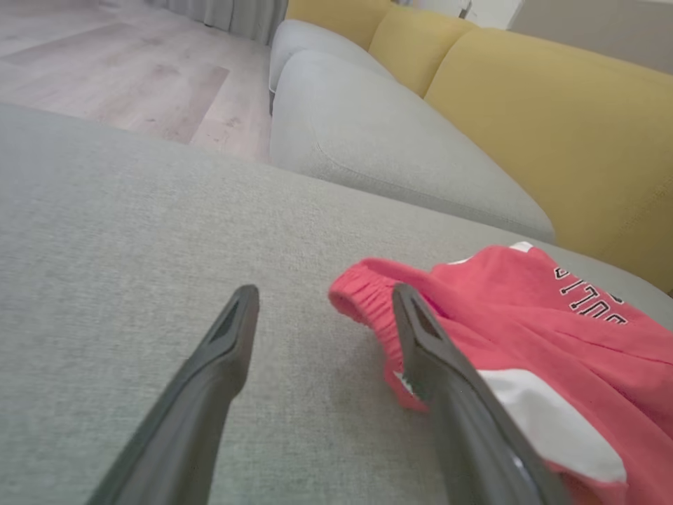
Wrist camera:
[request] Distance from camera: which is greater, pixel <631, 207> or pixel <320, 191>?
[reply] Pixel <631, 207>
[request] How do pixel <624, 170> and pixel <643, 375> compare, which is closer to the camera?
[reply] Pixel <643, 375>
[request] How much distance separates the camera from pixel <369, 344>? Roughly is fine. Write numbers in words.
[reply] Twenty centimetres
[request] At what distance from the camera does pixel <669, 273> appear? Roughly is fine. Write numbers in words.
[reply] Seventy-three centimetres
